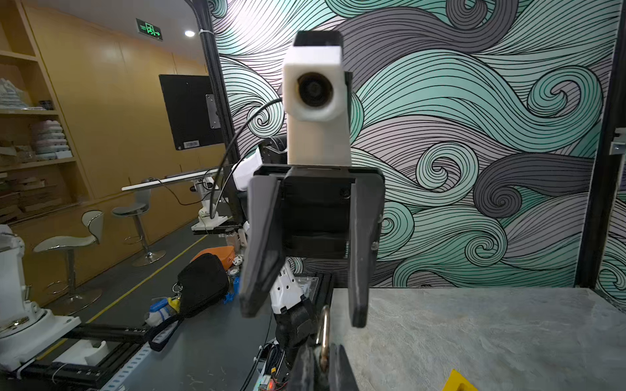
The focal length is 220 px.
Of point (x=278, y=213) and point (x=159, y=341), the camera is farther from point (x=159, y=341).
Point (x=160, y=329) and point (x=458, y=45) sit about 41.5 in from each other.
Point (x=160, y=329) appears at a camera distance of 24.7 in.
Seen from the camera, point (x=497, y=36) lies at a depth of 20.8 in.
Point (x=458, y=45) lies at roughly 21.6 in from the camera.
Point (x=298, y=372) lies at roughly 2.7 in from the camera.
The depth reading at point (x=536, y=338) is 19.9 in.
